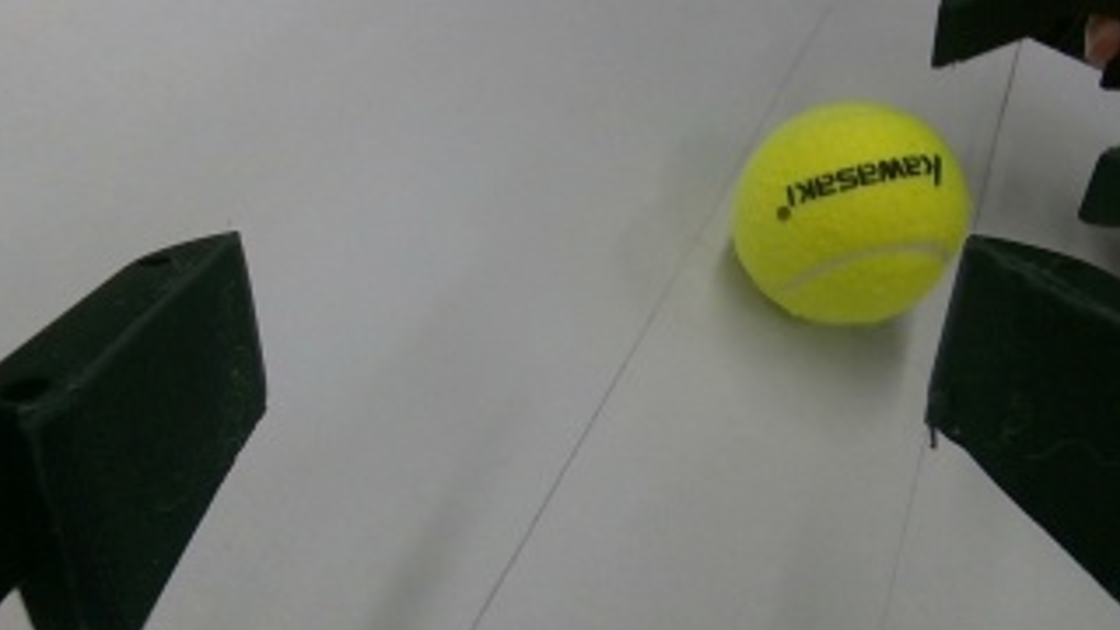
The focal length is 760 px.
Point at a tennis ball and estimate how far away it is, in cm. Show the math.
Location: (852, 218)
Edge pixels: (767, 294), (930, 131)
Size in the image = √((930 − 767)² + (294 − 131)²) = 231 px
Physical size ≈ 6.3 cm
Distance = focal length × physical size / size in the image = 760 × 6.3 / 231 = 20.7 cm
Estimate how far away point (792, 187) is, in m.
0.211
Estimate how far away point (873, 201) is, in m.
0.202
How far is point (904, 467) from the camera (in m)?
0.227
